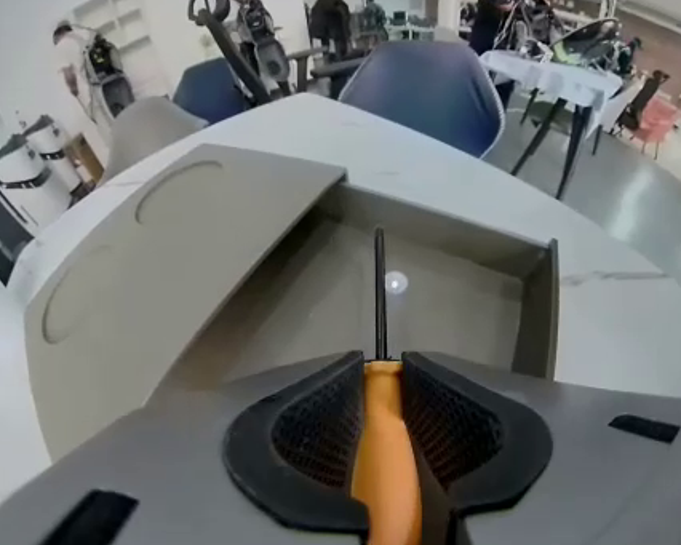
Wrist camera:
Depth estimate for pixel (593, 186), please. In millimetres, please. I'd say 1123 mm.
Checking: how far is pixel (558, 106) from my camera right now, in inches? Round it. Approximately 27 in.
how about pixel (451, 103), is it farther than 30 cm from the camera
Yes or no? Yes.
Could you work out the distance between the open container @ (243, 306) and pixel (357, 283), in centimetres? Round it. It comes to 8 cm.
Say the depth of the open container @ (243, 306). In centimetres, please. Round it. That's 16 cm.
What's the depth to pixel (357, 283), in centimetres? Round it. Approximately 16 cm.
